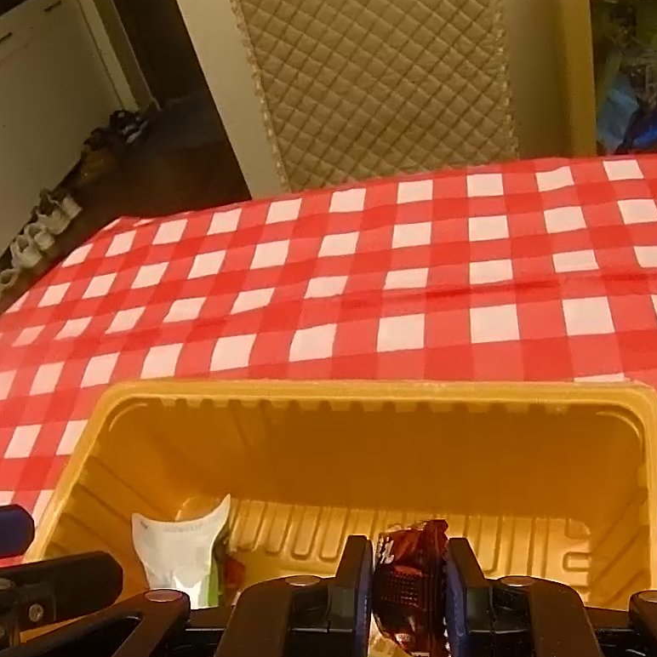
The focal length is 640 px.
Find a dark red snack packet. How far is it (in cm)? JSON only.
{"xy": [409, 558], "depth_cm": 12.5}
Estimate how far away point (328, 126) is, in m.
1.012
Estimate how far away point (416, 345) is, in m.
0.365
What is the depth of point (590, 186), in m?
0.446
